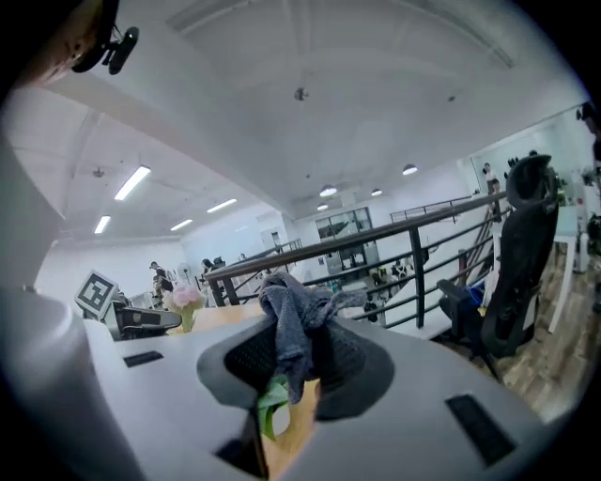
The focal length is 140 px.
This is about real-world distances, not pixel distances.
The distance from pixel (x=279, y=224) to pixel (x=230, y=140) is 3.57 m.
The distance between the lens and pixel (x=230, y=140) is 1.57 m.
The camera sees pixel (x=339, y=133) at a depth of 2.97 m.
In this image, the depth of pixel (x=286, y=142) is roughly 2.91 m.
Checking pixel (x=195, y=245) against pixel (x=288, y=150), the farther from the camera turns out to be pixel (x=195, y=245).
Pixel (x=261, y=209) sits 5.17 m from the camera.
The z-distance from the camera to pixel (x=279, y=224) is 5.07 m.
Pixel (x=195, y=245) and pixel (x=288, y=150) are 5.23 m apart.
